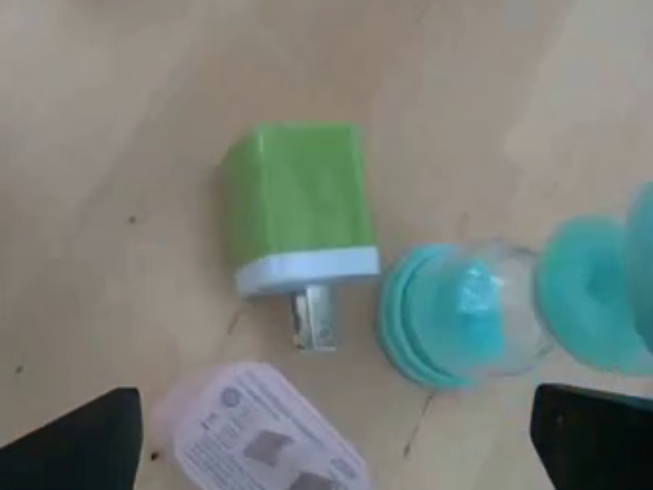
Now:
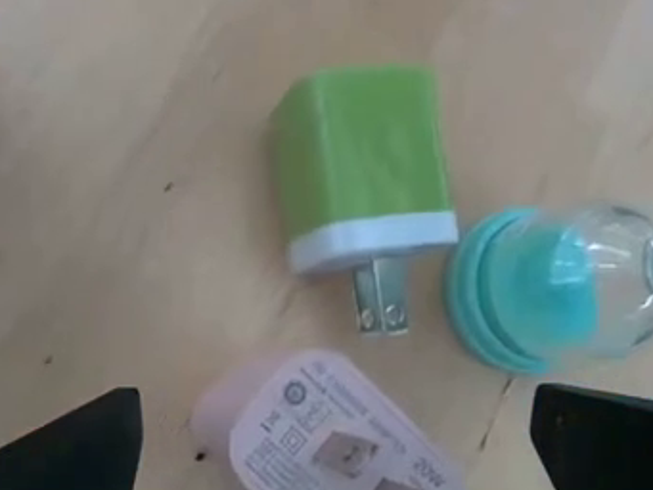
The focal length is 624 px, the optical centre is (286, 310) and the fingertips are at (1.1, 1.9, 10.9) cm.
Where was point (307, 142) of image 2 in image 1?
[250, 186]
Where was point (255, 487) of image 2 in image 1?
[196, 476]
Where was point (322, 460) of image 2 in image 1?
[251, 453]
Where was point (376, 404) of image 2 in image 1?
[299, 409]
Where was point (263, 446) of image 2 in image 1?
[203, 442]
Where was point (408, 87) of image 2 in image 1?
[339, 142]
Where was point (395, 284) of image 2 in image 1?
[326, 308]
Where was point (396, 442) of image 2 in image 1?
[316, 440]
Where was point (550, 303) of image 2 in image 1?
[462, 327]
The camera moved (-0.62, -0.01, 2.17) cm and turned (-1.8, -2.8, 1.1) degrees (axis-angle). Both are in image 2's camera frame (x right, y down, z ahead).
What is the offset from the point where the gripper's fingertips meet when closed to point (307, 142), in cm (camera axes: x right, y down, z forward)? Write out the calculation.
Same point in image 1: (250, 186)
Lens distortion: small
With the camera's turn undone = (250, 186) rotated by (1.8, 2.8, -1.1) degrees = (278, 166)
Parallax in x = 278 - 307 = -29 px
Pixels from centre = 278 - 286 = -8 px
Depth = (focal length * move right - pixels from centre * move ahead) / parallax = (624 * (-0.62) - (-8) * 2.17) / (-29) = (-386.88 - (-17.36)) / (-29) = -369.52 / (-29) = 12.7 cm
Right of the camera = (x - centre x) * depth / focal length = (307 - 286) * 12.7 / 624 = 0.4 cm
Down from the camera = (y - centre y) * depth / focal length = (142 - 310) * 12.7 / 624 = -3.4 cm
Offset = (right, down, depth) - fingertips = (0.4, -3.4, 12.7) - (1.1, 1.9, 10.9) = (-0.7, -5.3, 1.8) cm
Between the fingers? no
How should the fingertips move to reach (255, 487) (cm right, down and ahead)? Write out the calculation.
Same point in image 1: (196, 476)
Lens distortion: small
With the camera's turn undone = (196, 476) rotated by (1.8, 2.8, -1.1) degrees = (230, 456)
Parallax in y = 456 - 487 = -31 px
Pixels from centre = 456 - 310 = 146 px
Depth = (focal length * move down - pixels from centre * move ahead) / parallax = (624 * (-0.01) - 146 * 2.17) / (-31) = (-6.24 - 316.82) / (-31) = -323.06 / (-31) = 10.4 cm
Right of the camera = (x - centre x) * depth / focal length = (255 - 286) * 10.4 / 624 = -0.5 cm
Down from the camera = (y - centre y) * depth / focal length = (487 - 310) * 10.4 / 624 = 2.9 cm
Offset = (right, down, depth) - fingertips = (-0.5, 2.9, 10.4) - (1.1, 1.9, 10.9) = (-1.6, 1.0, -0.5) cm
Between the fingers? yes
